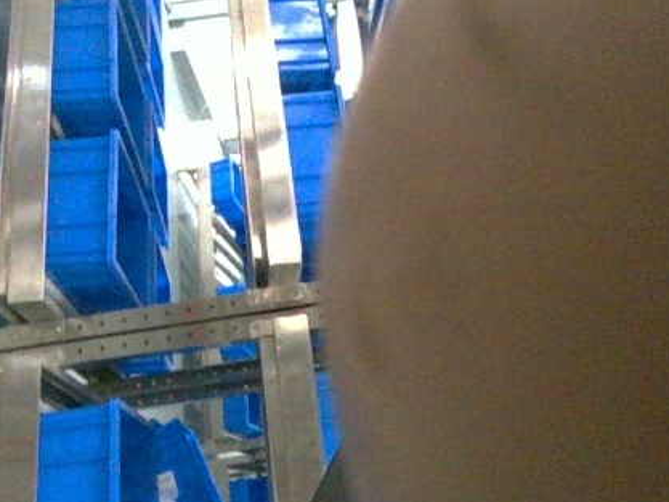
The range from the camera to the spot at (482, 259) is 2in.
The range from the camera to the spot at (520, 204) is 2in.
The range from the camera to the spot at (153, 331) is 56in.
